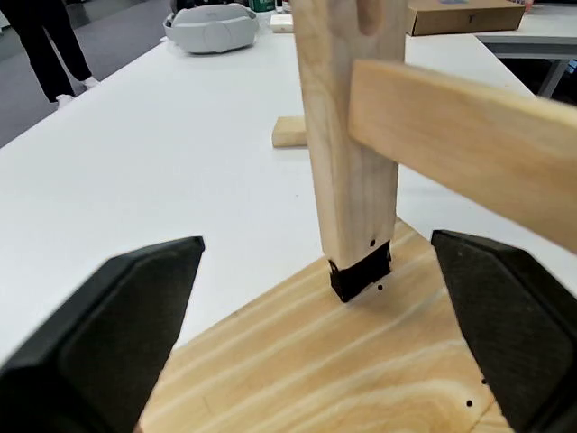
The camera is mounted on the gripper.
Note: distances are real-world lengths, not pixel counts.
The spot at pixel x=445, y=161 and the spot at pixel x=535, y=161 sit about 0.8 in from each other.
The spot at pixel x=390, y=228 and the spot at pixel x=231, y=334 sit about 4.7 in from each other.
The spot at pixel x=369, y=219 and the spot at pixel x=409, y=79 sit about 2.9 in from each other.
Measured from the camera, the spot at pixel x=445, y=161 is 3.1 in away.
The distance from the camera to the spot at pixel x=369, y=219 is 5.5 in.
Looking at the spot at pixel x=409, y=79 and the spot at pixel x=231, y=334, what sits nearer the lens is the spot at pixel x=409, y=79.
